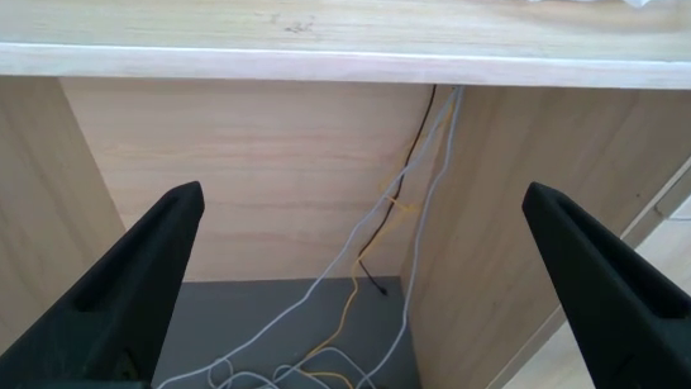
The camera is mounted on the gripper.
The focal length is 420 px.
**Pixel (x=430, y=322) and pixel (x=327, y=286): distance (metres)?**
About 0.338 metres, straight-line.

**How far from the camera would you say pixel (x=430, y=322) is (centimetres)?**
Maybe 98.5 centimetres.

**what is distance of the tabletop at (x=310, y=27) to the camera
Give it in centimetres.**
I'd say 25.8 centimetres.

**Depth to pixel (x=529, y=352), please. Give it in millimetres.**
587 millimetres, roughly.

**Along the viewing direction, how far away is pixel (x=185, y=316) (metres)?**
About 1.137 metres from the camera.

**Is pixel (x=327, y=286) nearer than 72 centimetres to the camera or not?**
No

